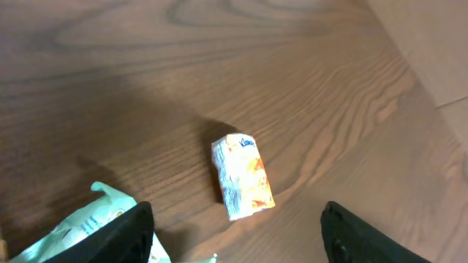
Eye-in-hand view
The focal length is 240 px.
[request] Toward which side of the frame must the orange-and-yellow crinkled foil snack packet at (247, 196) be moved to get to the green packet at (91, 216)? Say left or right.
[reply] Left.
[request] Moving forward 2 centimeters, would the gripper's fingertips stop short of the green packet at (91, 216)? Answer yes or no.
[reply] Yes.
